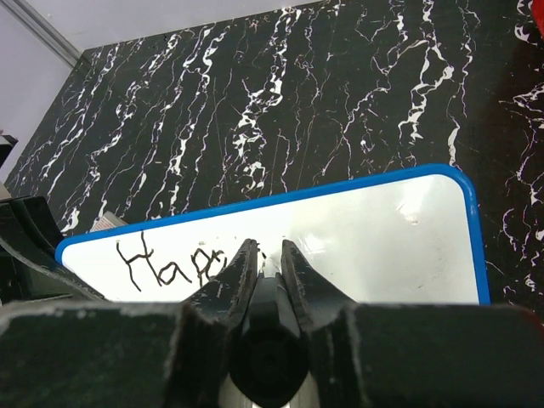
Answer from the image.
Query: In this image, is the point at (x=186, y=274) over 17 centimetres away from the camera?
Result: yes
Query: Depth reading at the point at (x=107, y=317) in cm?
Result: 3.4 centimetres
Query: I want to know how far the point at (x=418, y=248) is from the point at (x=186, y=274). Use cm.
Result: 15.5 centimetres
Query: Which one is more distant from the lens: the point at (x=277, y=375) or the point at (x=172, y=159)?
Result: the point at (x=172, y=159)
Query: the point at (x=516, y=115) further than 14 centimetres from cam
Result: yes
